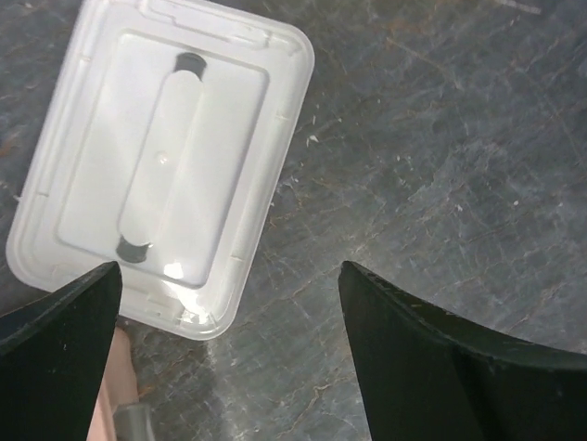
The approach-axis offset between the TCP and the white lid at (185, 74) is 26 centimetres.
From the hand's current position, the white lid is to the left.
